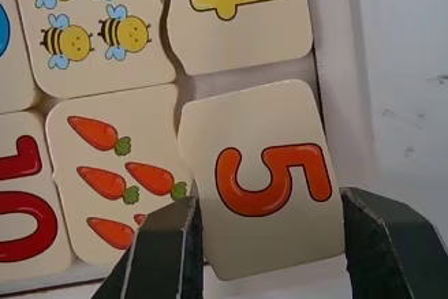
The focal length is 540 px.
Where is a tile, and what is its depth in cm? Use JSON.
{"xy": [253, 145], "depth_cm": 10.2}
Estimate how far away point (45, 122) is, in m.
0.113
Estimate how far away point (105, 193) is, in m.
0.114
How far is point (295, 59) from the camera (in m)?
0.110
